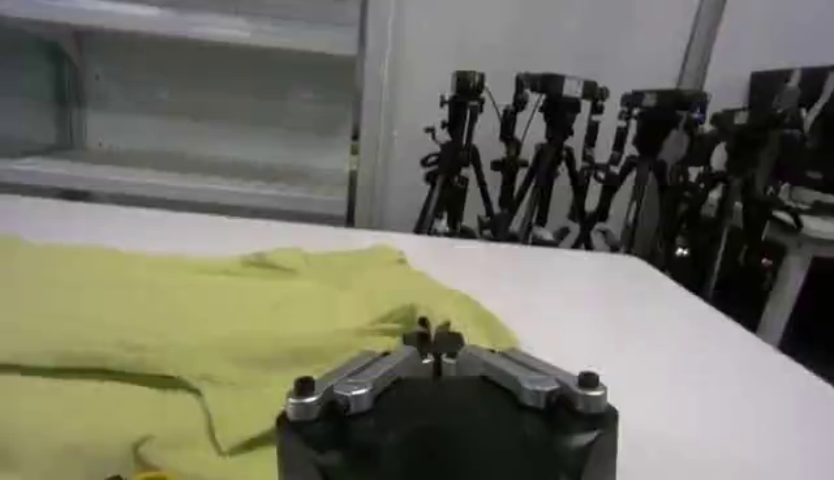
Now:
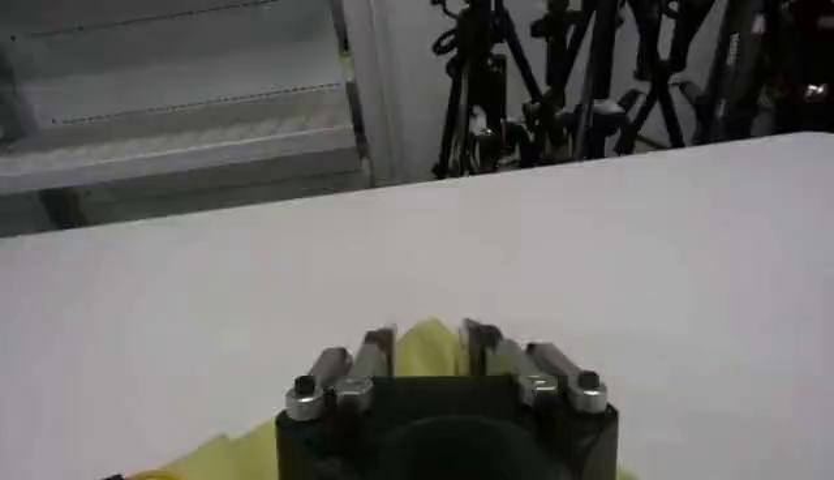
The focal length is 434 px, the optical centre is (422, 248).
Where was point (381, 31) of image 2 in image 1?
[384, 142]
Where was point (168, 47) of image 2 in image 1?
[216, 114]
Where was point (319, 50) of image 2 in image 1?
[334, 145]
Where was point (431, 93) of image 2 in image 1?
[413, 196]
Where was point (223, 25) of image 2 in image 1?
[265, 109]
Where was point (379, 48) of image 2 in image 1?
[380, 154]
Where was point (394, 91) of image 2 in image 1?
[383, 188]
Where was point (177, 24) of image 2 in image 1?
[230, 99]
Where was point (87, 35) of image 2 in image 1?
[157, 91]
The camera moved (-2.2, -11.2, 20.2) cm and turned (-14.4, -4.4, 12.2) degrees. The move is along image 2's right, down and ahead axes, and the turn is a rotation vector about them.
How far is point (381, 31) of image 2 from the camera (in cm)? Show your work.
Same point in image 1: (384, 142)
Lens distortion: small
Without the rotation = (384, 142) rotated by (14.4, 4.4, -12.2) degrees = (379, 26)
Disparity in y = 26 − 31 = -5 px, too small to triangulate
Depth ≈ 116.3 cm
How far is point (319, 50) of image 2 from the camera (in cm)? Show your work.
Same point in image 1: (334, 145)
Lens distortion: small
Without the rotation = (334, 145) rotated by (14.4, 4.4, -12.2) degrees = (328, 43)
Disparity in x = 328 − 319 = 9 px, too small to triangulate
Depth ≈ 107.4 cm
